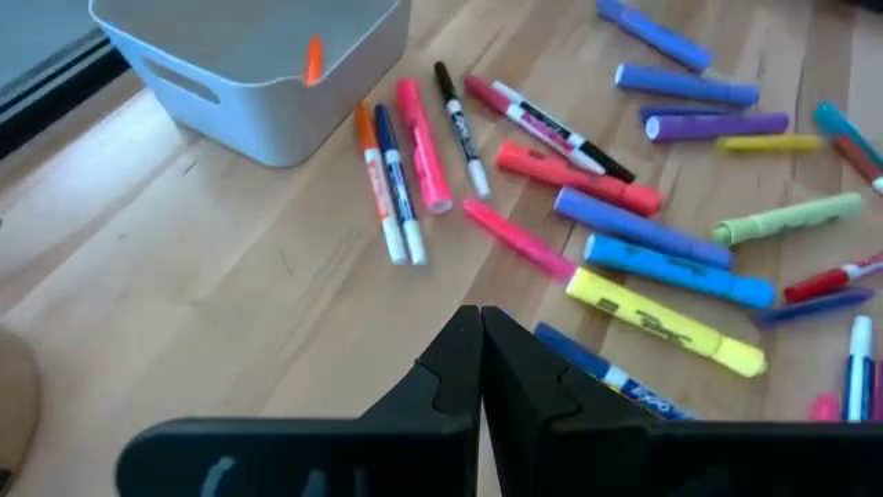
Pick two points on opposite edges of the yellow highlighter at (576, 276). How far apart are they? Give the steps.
Physical span ≈ 19.1 cm
Opposite edges: (478, 224), (760, 373)
Span in the image = √((760 − 478)² + (373 − 224)²) = 319 px
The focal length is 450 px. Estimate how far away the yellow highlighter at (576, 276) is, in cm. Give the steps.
Depth = focal length × physical span ÷ span in the image = 450 × 19.1 ÷ 319 = 26.9 cm
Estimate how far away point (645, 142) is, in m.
0.359
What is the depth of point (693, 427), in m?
0.036
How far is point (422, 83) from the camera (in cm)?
37.1
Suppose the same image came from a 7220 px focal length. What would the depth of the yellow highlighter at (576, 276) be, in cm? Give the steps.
Depth = focal length × physical span ÷ span in the image = 7220 × 19.1 ÷ 319 = 432.3 cm
